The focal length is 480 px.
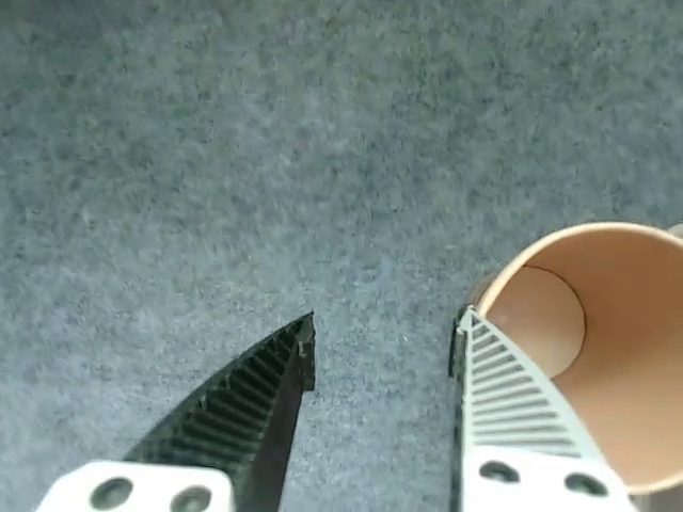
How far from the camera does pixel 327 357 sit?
8.77 inches

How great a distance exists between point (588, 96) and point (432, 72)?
0.070 metres

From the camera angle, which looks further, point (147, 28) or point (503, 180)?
point (147, 28)

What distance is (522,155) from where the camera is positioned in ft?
0.713

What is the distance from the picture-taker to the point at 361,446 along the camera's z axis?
0.722 feet

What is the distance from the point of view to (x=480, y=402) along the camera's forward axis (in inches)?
3.79

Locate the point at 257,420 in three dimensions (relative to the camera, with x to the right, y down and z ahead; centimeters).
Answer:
(-1.6, 3.3, 9.5)

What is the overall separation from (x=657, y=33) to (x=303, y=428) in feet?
0.783

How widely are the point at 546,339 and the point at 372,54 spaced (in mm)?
152

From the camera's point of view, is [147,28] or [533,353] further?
[147,28]

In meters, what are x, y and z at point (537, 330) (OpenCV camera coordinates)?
(0.087, 0.033, 0.213)

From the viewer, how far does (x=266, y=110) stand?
9.06 inches

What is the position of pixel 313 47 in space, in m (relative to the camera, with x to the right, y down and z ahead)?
(-0.013, -0.098, 0.229)

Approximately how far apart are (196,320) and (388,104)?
13.6 centimetres

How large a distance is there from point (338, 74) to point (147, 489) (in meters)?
0.198

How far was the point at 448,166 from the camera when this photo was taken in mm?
220

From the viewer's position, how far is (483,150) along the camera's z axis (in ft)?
0.719

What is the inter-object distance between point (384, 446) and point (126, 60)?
0.222 meters

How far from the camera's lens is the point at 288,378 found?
114mm

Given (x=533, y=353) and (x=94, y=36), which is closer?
(x=533, y=353)

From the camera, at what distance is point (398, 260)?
0.221 meters
